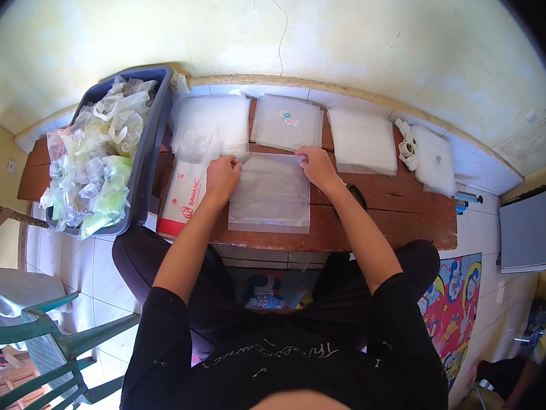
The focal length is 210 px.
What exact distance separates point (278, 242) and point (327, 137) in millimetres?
321

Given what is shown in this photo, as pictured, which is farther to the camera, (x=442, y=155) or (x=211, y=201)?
(x=442, y=155)

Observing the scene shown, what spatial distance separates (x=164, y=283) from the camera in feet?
0.992

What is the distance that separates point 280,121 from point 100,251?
94.9cm

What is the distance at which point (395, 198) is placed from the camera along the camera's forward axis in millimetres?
540

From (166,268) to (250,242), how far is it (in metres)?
0.220

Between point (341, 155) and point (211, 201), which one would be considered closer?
point (211, 201)

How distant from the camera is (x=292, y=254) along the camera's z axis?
2.584 feet

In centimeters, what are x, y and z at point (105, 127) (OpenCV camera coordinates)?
(-41.6, -20.3, 37.4)

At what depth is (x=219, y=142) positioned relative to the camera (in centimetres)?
53.0

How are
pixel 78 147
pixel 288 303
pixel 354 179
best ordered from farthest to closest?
1. pixel 288 303
2. pixel 354 179
3. pixel 78 147

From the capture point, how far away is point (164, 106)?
0.515m

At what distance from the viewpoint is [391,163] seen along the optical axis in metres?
0.550

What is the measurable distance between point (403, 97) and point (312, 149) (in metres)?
0.446

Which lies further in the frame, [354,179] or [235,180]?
[354,179]

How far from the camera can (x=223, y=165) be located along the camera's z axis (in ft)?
1.453

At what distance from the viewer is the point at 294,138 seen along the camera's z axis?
1.813ft

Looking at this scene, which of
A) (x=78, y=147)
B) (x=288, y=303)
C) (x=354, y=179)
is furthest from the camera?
(x=288, y=303)

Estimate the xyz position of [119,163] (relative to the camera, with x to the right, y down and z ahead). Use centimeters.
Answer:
(-31.9, -9.1, 34.6)

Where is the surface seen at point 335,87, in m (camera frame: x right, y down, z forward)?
(0.199, -0.364, 0.556)

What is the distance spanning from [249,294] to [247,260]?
0.129m

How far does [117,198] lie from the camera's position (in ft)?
1.093

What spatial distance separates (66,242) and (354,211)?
1.266m
